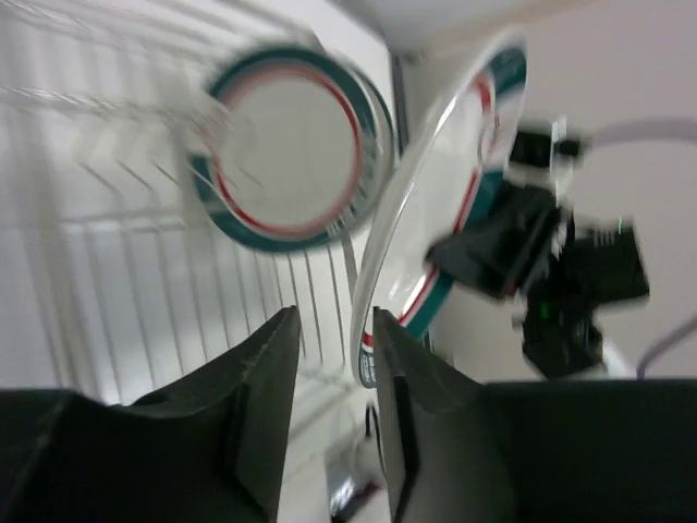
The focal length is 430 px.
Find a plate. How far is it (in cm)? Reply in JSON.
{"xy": [286, 149], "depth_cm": 41.9}
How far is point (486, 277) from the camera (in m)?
0.326
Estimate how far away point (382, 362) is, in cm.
11.5
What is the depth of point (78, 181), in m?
0.349
